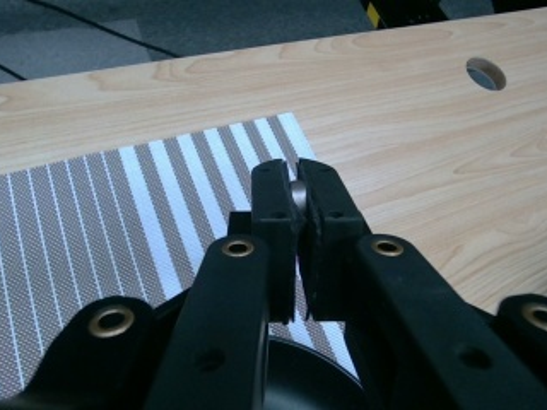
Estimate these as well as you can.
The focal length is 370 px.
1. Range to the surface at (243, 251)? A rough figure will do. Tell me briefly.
0.08 m from the camera.
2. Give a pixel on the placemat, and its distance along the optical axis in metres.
(35, 257), 0.24 m
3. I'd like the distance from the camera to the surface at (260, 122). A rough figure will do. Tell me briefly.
About 0.32 m.
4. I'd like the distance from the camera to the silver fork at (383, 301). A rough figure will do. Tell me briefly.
I can't answer that: there isn't a silver fork in the photo.
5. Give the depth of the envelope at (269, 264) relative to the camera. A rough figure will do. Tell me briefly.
No envelope in view, so I can't say.
